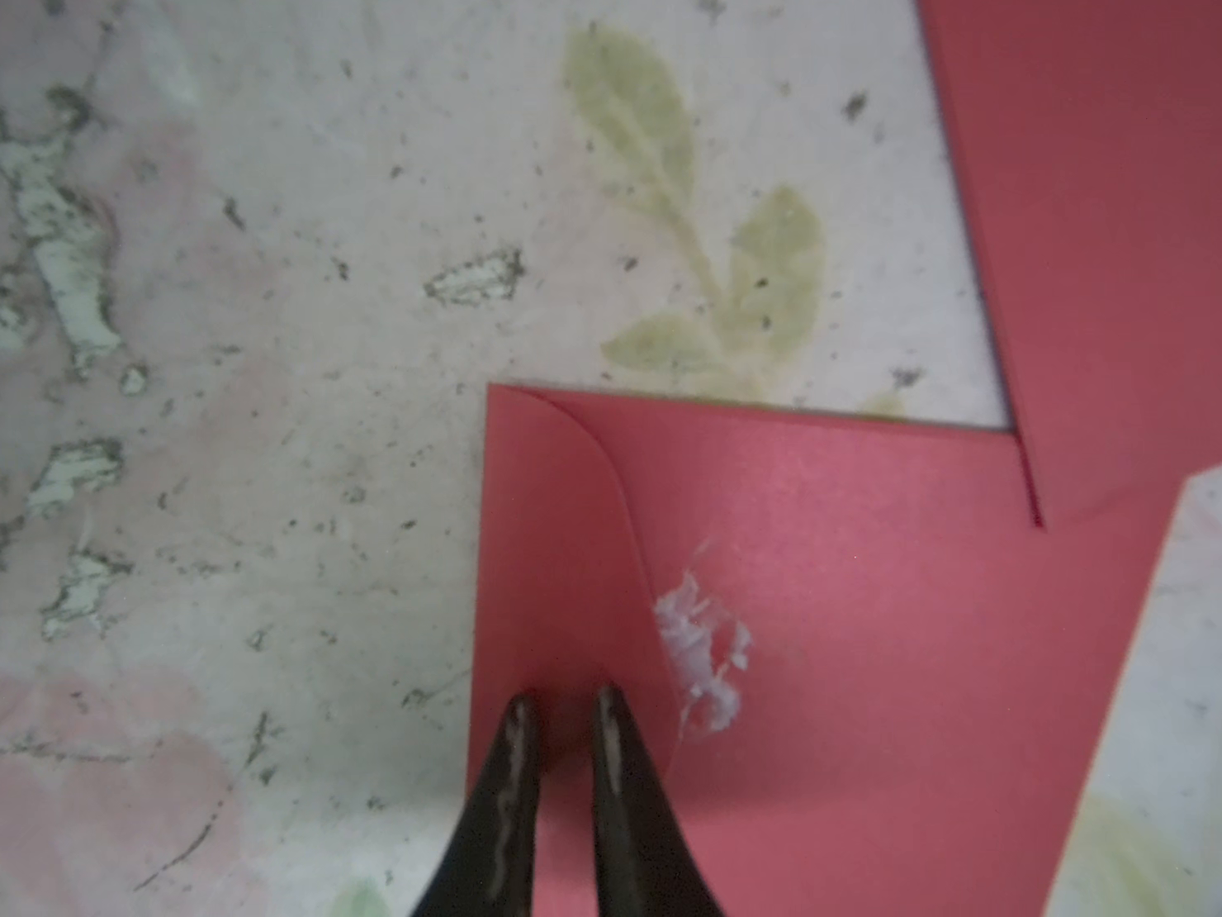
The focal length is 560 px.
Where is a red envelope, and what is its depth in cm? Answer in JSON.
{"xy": [903, 667], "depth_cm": 9.3}
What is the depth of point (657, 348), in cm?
8.3
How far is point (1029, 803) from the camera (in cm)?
9.8
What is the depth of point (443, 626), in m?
0.093
